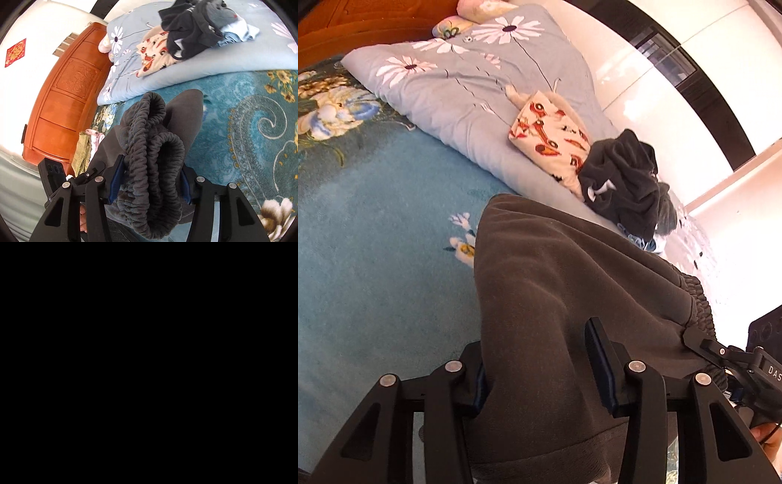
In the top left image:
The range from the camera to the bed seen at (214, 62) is 8.8 in.
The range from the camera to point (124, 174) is 3.9 in.
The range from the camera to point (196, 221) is 1.6 in.
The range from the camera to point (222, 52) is 7.9 in.
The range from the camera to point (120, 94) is 21.1 in.
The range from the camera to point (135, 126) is 3.8 in.
